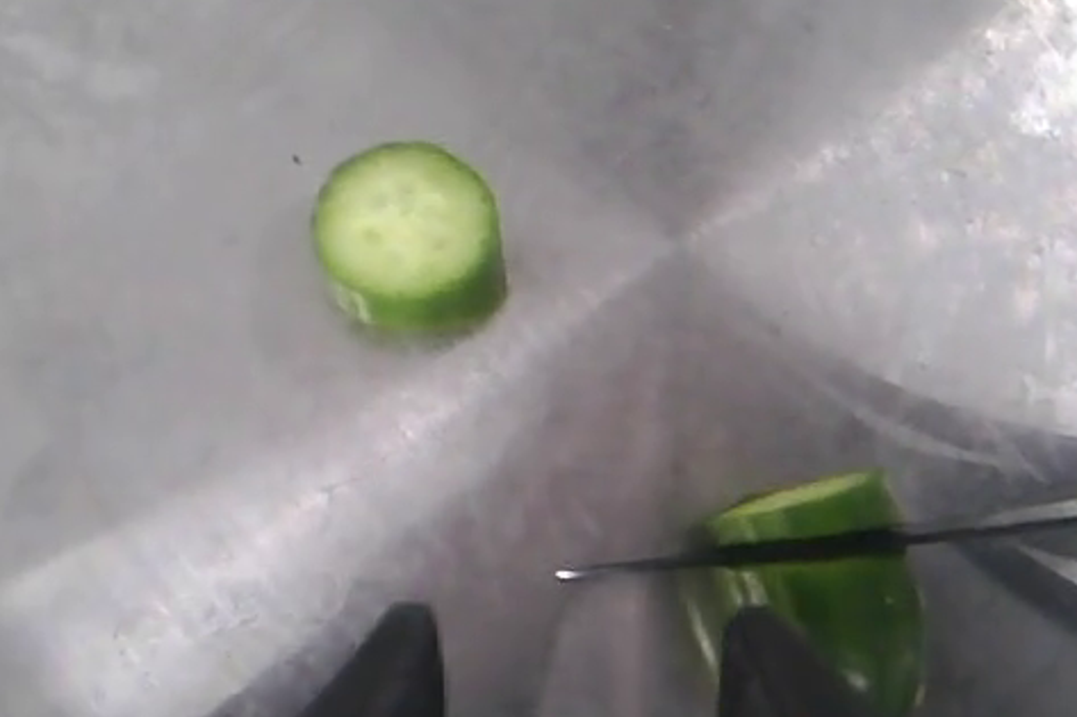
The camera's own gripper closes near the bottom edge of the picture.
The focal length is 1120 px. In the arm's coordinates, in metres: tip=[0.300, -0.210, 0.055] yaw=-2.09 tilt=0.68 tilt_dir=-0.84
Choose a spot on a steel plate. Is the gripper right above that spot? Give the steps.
Steel plate: pixel (99, 485)
Going straight down, the gripper lands at: (536, 693)
Offset right in the image ≈ -0.055 m
Offset up in the image ≈ 0.025 m
Image right, in the arm's axes = (cos(yaw), sin(yaw)) = (cos(-2.09), sin(-2.09)) = (-0.496, -0.868)
Image up, in the arm's axes = (-sin(yaw), cos(yaw)) = (0.868, -0.496)
Move = offset right · image right + offset up · image up = -0.055 · (-0.496, -0.868) + 0.025 · (0.868, -0.496) = (0.049, 0.035) m
New position = tip + move = (0.300, -0.210) + (0.049, 0.035) = (0.349, -0.175) m
Distance to move = √(0.049² + 0.035²) = 0.060 m
Lined up (within 0.02 m)? 0.060 ≥ 0.02, so no
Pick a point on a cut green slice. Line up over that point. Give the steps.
Cut green slice: pixel (408, 233)
Going straight down, the gripper lands at: (536, 693)
Offset right in the image ≈ -0.019 m
Offset up in the image ≈ 0.059 m
Image right, in the arm's axes = (cos(yaw), sin(yaw)) = (cos(-2.09), sin(-2.09)) = (-0.496, -0.868)
Image up, in the arm's axes = (-sin(yaw), cos(yaw)) = (0.868, -0.496)
Move = offset right · image right + offset up · image up = -0.019 · (-0.496, -0.868) + 0.059 · (0.868, -0.496) = (0.061, -0.013) m
New position = tip + move = (0.300, -0.210) + (0.061, -0.013) = (0.361, -0.223) m
Distance to move = √(0.061² + (-0.013)²) = 0.062 m
Lined up already (within 0.02 m)? 0.062 ≥ 0.02, so no
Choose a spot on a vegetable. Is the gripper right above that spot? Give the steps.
Vegetable: pixel (829, 592)
Going straight down, the gripper lands at: (536, 693)
Offset right in the image ≈ 0.035 m
Offset up in the image ≈ 0.012 m
Image right, in the arm's axes = (cos(yaw), sin(yaw)) = (cos(-2.09), sin(-2.09)) = (-0.496, -0.868)
Image up, in the arm's axes = (-sin(yaw), cos(yaw)) = (0.868, -0.496)
Move = offset right · image right + offset up · image up = 0.035 · (-0.496, -0.868) + 0.012 · (0.868, -0.496) = (-0.007, -0.036) m
New position = tip + move = (0.300, -0.210) + (-0.007, -0.036) = (0.293, -0.246) m
Distance to move = √((-0.007)² + (-0.036)²) = 0.037 m
Lined up (within 0.02 m)? 0.037 ≥ 0.02, so no
